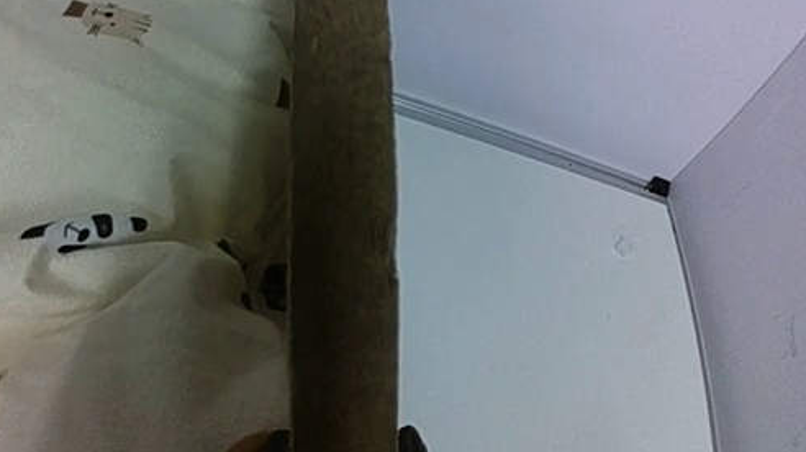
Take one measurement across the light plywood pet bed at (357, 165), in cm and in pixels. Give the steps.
True size ≈ 1.1 cm
Endpoints: (292, 165), (395, 165)
Size in pixels = 395 − 292 = 103 px
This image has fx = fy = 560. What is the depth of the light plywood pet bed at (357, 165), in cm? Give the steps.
Distance from the camera = focal length × true size / size in pixels = 560 × 1.1 / 103 = 6.0 cm
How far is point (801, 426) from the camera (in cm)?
38.8
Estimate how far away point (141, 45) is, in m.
0.16
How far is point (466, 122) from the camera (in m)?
0.68
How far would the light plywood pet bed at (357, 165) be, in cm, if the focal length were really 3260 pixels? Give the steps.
Distance from the camera = focal length × true size / size in pixels = 3260 × 1.1 / 103 = 34.8 cm
